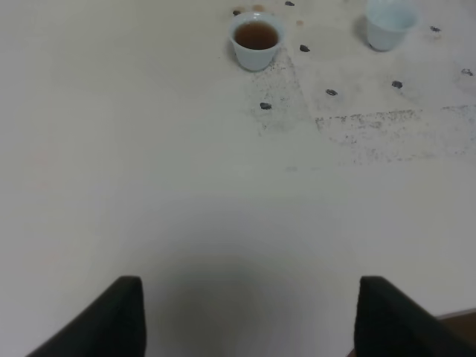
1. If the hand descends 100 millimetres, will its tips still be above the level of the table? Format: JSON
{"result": true}
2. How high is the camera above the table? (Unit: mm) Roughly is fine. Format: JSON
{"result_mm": 331}
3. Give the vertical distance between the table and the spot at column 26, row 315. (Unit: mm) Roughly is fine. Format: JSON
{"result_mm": 0}
